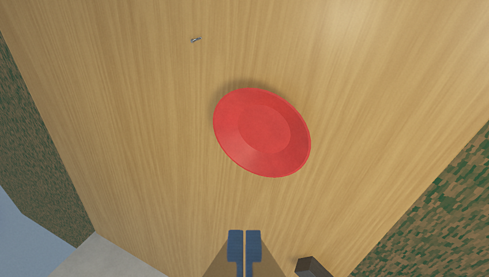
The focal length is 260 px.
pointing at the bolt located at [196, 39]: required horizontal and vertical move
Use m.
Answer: Go 0.062 m left and 0.076 m up.
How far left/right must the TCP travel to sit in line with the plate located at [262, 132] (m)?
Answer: Best guess: 0.024 m right.
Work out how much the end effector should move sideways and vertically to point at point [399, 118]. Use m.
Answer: Move the gripper 0.168 m right and 0.000 m up.
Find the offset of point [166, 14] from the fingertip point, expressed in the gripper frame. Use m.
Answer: About 0.102 m left, 0.107 m up and 0.282 m forward.
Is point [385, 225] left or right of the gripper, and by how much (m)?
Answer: My estimate is 0.202 m right.
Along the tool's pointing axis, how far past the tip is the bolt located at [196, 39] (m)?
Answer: Estimated 0.265 m.
